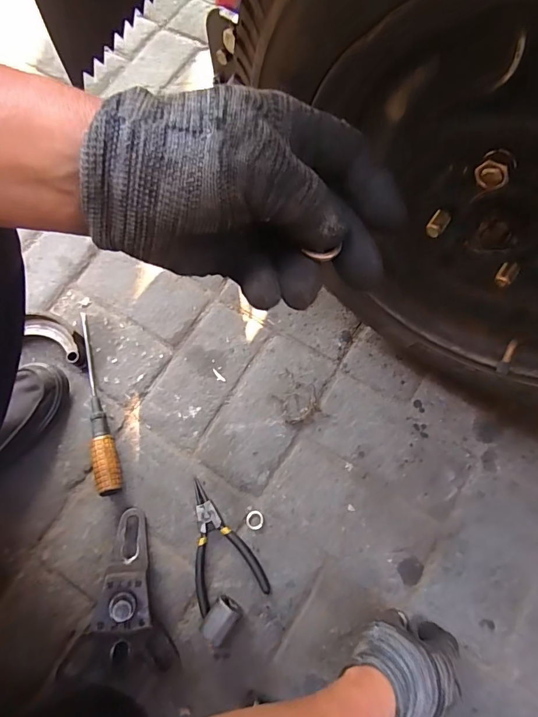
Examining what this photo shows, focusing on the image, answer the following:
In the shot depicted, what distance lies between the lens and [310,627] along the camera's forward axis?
45.9 cm

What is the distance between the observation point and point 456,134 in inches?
10.72

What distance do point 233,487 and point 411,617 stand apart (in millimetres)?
242

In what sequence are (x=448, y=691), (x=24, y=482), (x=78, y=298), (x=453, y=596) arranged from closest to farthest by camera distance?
(x=448, y=691)
(x=453, y=596)
(x=24, y=482)
(x=78, y=298)

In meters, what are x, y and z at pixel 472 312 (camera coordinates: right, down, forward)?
(0.196, -0.044, 0.402)

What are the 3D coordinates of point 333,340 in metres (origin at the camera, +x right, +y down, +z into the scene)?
(0.087, -0.024, 0.562)

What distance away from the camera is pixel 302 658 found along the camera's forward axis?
44.7 cm

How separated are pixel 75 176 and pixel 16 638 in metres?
0.532

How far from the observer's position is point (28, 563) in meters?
0.496

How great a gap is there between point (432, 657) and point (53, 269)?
2.153 ft

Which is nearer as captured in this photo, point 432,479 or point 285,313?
point 432,479

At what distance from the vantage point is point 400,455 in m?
0.506

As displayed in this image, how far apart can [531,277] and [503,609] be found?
36.1cm

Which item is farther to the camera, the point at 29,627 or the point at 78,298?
the point at 78,298

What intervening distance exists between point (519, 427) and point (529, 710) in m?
0.292

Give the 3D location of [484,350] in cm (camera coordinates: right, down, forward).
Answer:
(22.0, -0.9, 42.5)

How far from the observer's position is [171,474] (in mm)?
519

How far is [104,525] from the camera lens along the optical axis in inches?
19.94

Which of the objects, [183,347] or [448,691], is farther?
[183,347]

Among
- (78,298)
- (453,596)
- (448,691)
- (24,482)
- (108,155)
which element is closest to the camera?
(108,155)

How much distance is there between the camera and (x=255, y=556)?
0.480m

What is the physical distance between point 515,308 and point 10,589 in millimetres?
621

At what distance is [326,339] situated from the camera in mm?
562
